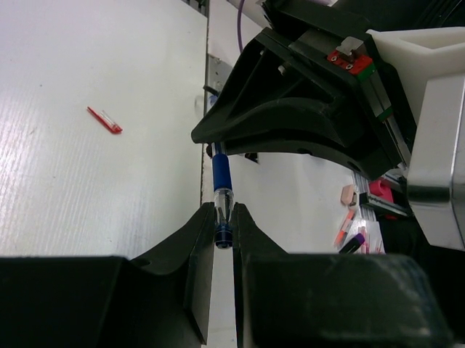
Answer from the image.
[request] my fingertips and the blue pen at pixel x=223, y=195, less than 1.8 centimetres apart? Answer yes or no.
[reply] yes
